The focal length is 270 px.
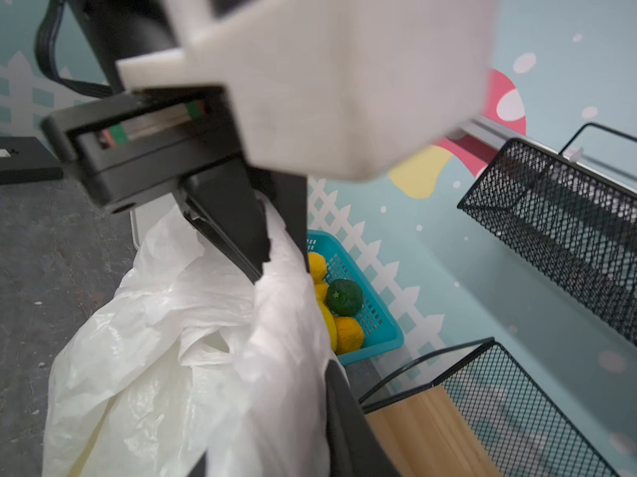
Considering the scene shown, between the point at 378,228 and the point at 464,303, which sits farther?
the point at 378,228

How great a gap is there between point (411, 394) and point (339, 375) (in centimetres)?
27.1

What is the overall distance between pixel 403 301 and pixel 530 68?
411 millimetres

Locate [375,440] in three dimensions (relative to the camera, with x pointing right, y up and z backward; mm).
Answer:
(13, -43, -63)

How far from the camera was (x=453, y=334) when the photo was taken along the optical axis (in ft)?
1.59

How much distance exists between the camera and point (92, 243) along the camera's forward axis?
1.328 feet

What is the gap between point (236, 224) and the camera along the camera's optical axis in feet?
0.32

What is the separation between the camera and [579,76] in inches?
15.45

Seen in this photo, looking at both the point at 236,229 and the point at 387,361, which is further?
the point at 387,361

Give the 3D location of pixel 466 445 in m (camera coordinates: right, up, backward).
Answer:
(0.147, -0.195, -0.291)

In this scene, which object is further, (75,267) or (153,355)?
(75,267)

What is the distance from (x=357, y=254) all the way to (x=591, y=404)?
400 mm

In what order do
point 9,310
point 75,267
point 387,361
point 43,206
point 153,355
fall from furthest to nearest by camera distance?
1. point 387,361
2. point 43,206
3. point 75,267
4. point 9,310
5. point 153,355

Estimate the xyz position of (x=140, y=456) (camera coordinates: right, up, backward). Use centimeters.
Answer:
(-8.6, -9.9, -12.6)

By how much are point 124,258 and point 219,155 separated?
441mm

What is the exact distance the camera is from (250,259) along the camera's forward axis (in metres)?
0.10

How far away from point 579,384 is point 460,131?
0.38 metres

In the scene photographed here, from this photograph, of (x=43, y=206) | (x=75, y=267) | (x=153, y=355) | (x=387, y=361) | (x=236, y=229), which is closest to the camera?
(x=236, y=229)

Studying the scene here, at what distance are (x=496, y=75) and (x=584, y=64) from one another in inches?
4.08

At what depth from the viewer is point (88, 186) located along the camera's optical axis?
7.4cm

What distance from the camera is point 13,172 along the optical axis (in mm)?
393

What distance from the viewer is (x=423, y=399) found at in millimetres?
305

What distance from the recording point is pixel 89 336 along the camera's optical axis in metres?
0.12
